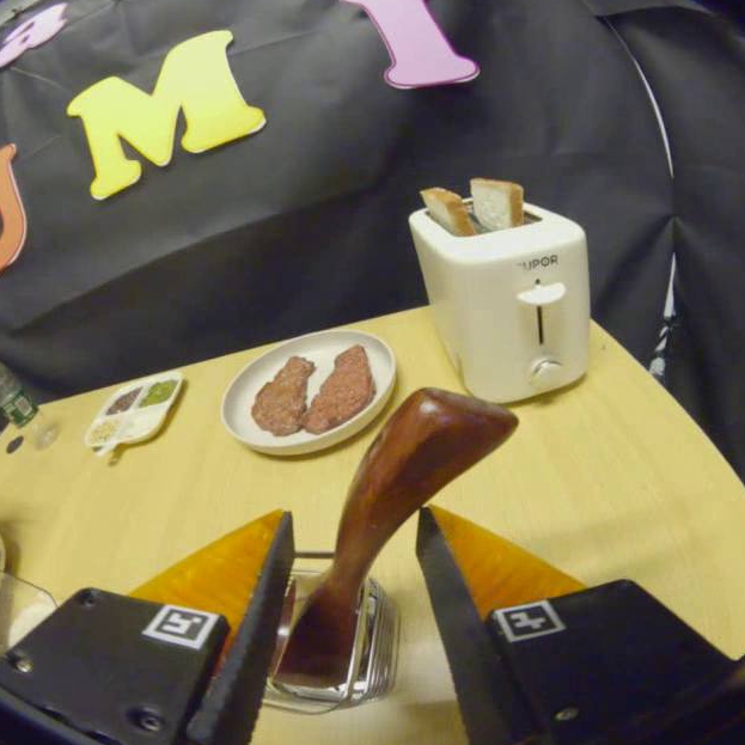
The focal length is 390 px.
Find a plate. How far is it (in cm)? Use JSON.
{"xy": [316, 347], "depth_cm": 50.3}
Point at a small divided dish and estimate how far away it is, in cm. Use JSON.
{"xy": [140, 401], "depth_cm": 52.9}
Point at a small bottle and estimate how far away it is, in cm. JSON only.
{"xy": [23, 403], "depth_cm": 48.2}
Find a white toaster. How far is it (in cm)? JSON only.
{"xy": [507, 278], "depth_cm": 25.2}
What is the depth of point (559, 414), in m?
0.295
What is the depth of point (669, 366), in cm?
68.2
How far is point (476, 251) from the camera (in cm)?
25.7
